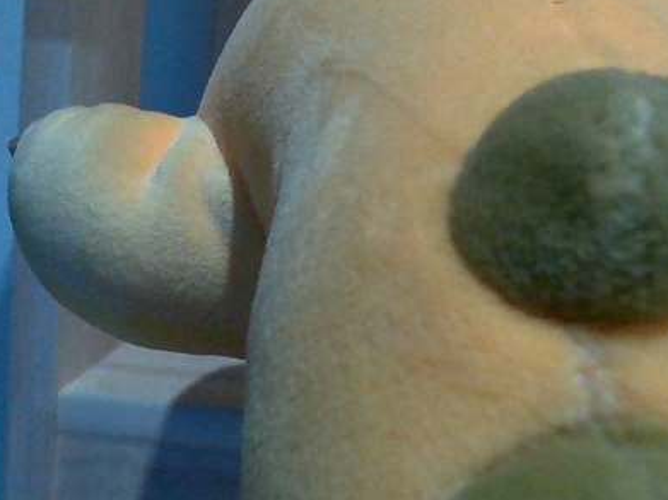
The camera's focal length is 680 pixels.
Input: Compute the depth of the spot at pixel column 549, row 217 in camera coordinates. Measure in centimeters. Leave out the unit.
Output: 7.0
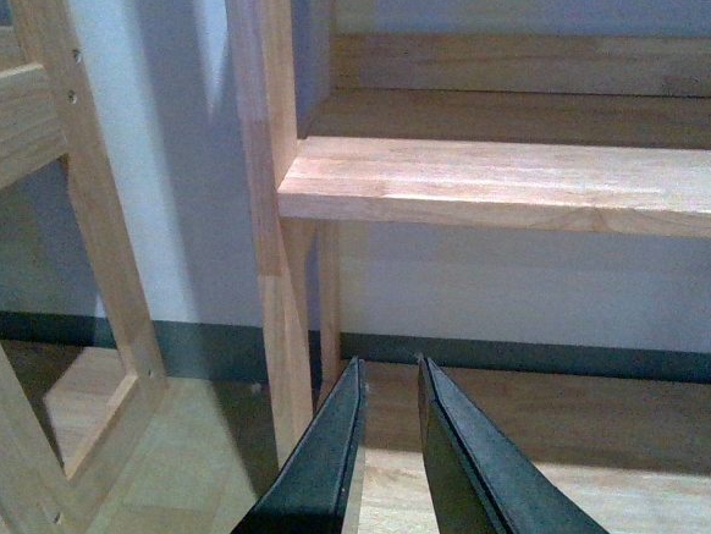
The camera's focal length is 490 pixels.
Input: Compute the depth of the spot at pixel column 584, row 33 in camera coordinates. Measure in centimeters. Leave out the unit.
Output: 49.6
